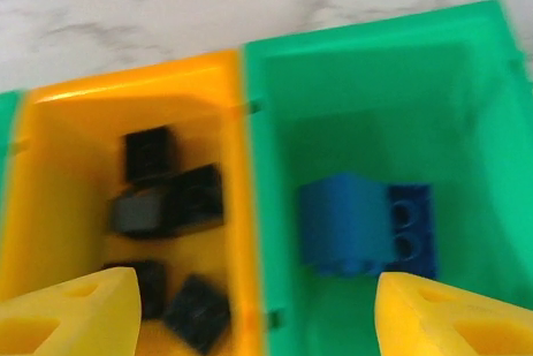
(1) How far should I advance the hand so its fingertips are level with the small black studded plastic brick at x=198, y=313?
a: 2.7 in
b: 3.9 in
c: 5.7 in
Solution: b: 3.9 in
(2) For the hand to aim right at the small black studded plastic brick at x=198, y=313, up or down according to its camera?
a: down
b: up
Solution: a: down
(3) Estimate how far from the lens the yellow-orange plastic bin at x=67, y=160 is.
a: 9.9 in
b: 21.4 in
Solution: a: 9.9 in
(4) What side-to-side motion aligns the claw with the yellow-orange plastic bin?
a: 4.2 in to the right
b: 4.2 in to the left
Solution: b: 4.2 in to the left
(5) If the gripper were to line up with the small black studded plastic brick at x=198, y=313, would it shift left or right?
a: left
b: right
Solution: a: left
